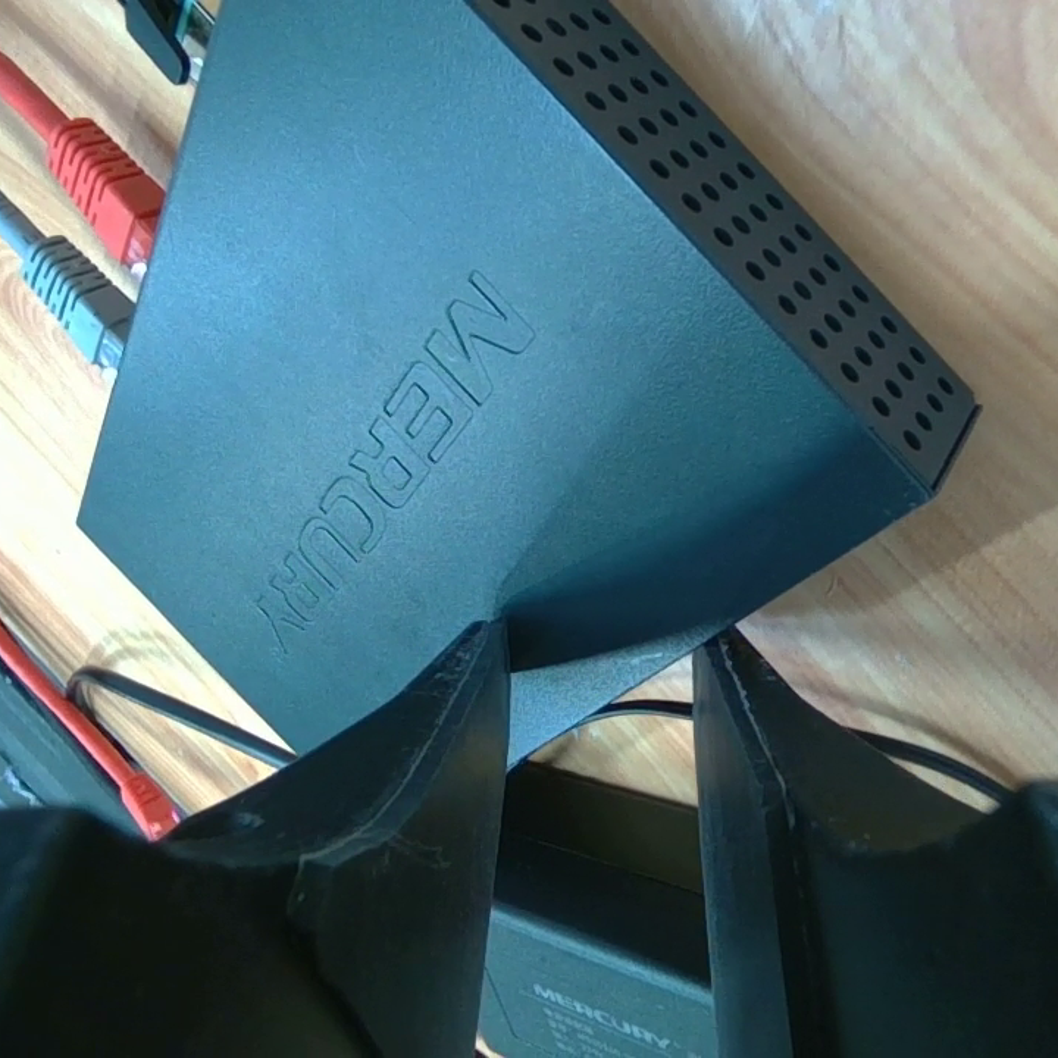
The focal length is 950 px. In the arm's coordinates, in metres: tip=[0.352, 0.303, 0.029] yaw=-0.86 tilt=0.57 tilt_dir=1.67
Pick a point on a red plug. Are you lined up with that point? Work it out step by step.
Red plug: pixel (113, 193)
Where the gripper would land: (596, 635)
Offset right in the image ≈ -0.094 m
Offset up in the image ≈ 0.058 m
Image right, in the arm's axes = (cos(yaw), sin(yaw)) = (cos(-0.86), sin(-0.86)) = (0.652, -0.758)
Image up, in the arm's axes = (-sin(yaw), cos(yaw)) = (0.758, 0.652)
Move = offset right × image right + offset up × image up = -0.094 × (0.652, -0.758) + 0.058 × (0.758, 0.652) = (-0.017, 0.109) m
Target = tip + move = (0.352, 0.303) + (-0.017, 0.109) = (0.335, 0.412) m
Distance to move = √((-0.017)² + 0.109²) = 0.110 m
Lined up (within 0.02 m)? 0.110 ≥ 0.02, so no
